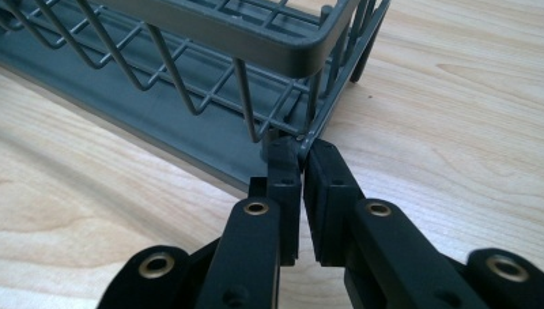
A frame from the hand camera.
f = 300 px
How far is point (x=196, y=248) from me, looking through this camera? 13.8 centimeters.
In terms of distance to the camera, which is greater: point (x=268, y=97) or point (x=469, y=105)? Point (x=469, y=105).
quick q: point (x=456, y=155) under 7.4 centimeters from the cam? No.
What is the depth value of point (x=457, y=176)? 15.2 centimeters.
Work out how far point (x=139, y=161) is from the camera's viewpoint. 16.0 centimeters.
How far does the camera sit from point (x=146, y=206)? 14.8 centimeters.
